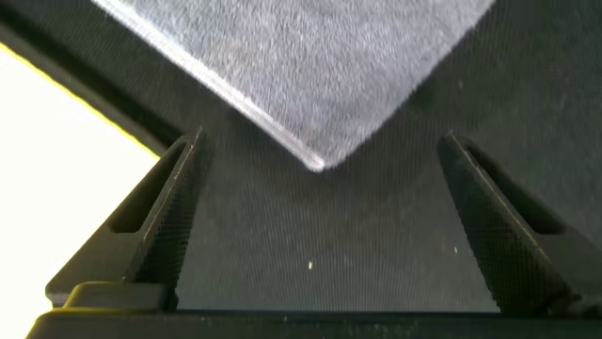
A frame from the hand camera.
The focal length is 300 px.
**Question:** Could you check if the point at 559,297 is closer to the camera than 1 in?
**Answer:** No.

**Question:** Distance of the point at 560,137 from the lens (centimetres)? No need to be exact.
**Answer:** 13

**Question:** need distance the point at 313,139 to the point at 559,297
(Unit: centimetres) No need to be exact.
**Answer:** 9

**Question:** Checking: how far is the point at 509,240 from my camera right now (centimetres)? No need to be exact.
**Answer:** 8

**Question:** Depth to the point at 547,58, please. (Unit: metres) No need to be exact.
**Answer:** 0.12

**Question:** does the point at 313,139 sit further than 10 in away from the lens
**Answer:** No.

